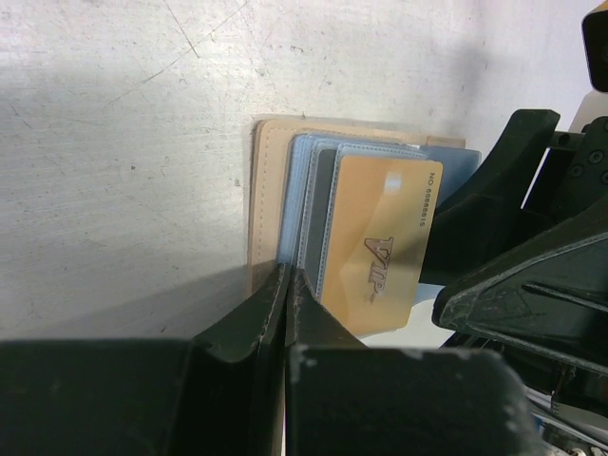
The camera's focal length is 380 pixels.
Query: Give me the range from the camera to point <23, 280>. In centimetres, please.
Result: 9.3 centimeters
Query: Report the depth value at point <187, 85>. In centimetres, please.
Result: 11.2 centimeters
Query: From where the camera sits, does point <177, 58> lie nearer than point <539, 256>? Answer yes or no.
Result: yes
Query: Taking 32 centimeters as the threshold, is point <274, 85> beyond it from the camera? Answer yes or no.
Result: no
